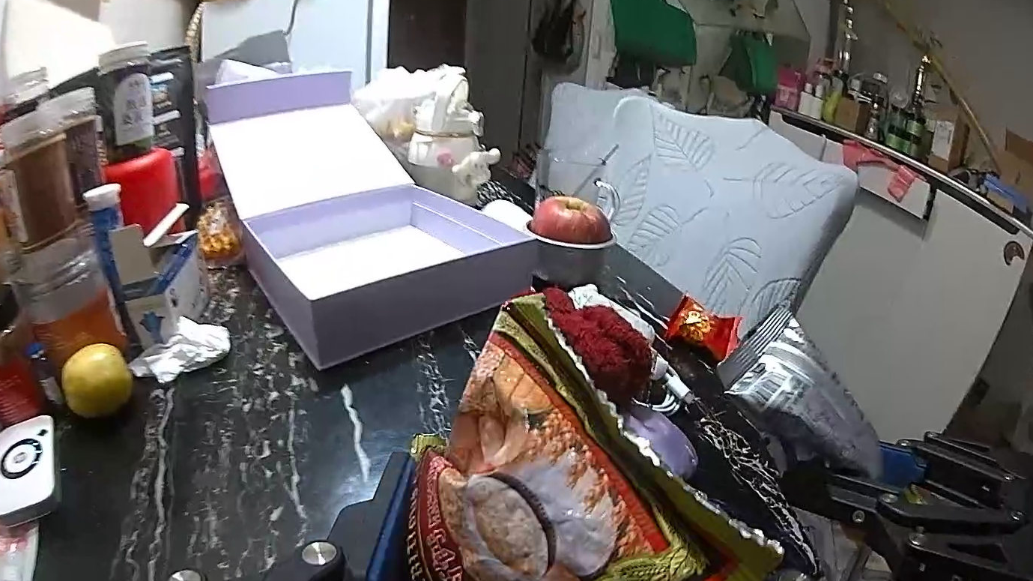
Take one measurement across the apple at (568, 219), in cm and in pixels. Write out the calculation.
True span ≈ 7.6 cm
Opposite edges: (533, 213), (609, 226)
Span in pixels = √((609 - 533)² + (226 - 213)²) = 77 px
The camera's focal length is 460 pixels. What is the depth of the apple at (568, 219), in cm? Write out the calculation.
Distance = focal length · true span / span in pixels = 460 · 7.6 / 77 = 45.4 cm
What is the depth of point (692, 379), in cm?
34.9
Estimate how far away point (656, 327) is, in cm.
41.3
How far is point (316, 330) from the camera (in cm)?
31.3
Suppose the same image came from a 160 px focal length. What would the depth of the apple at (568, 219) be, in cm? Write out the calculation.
Distance = focal length · true span / span in pixels = 160 · 7.6 / 77 = 15.8 cm
